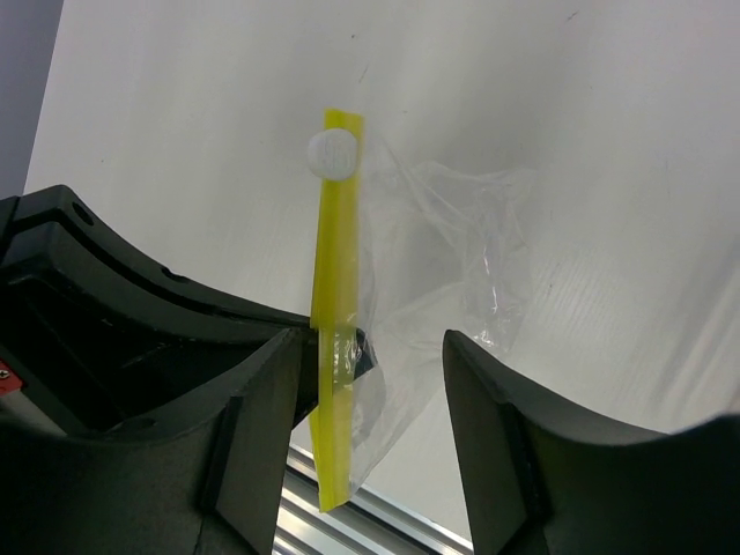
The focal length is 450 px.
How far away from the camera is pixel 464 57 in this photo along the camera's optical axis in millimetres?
331

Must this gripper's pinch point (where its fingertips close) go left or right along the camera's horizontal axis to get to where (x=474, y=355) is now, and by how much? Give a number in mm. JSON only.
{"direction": "right", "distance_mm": 28}

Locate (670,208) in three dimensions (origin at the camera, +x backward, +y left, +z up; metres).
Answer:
(-0.299, -0.197, 0.049)

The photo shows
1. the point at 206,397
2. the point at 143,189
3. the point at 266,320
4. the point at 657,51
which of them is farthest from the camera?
the point at 143,189

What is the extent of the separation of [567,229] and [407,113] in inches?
5.78

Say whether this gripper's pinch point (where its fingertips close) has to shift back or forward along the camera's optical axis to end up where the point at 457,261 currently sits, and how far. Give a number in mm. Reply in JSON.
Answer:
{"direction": "forward", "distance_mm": 196}

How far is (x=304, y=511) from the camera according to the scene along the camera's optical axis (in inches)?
15.96

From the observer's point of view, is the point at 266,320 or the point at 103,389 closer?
the point at 103,389

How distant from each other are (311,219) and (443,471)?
0.760 feet

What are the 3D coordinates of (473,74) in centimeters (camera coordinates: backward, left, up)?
(-33.0, -7.2, 15.2)

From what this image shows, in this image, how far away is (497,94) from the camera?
0.326 metres

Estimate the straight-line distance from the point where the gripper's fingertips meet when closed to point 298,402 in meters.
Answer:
0.041

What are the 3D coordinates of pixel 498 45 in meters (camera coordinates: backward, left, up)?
(-0.323, -0.089, 0.170)

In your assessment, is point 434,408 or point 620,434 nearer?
point 620,434

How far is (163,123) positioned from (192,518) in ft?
1.417

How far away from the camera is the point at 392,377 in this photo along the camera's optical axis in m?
0.364

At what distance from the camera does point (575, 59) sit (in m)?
0.309

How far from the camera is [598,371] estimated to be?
32.1 cm

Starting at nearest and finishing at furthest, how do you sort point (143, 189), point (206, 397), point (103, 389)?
1. point (206, 397)
2. point (103, 389)
3. point (143, 189)

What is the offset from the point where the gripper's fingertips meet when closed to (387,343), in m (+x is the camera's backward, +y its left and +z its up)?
(-0.215, -0.012, -0.030)

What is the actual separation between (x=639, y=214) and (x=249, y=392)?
0.303m

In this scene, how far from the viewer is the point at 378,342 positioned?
366 millimetres

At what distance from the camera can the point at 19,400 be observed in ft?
0.330

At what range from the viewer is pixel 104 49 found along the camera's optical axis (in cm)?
43.2

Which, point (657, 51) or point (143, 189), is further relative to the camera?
point (143, 189)

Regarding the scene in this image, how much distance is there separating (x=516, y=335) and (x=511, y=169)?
0.122 m

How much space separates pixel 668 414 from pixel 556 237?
0.144 m
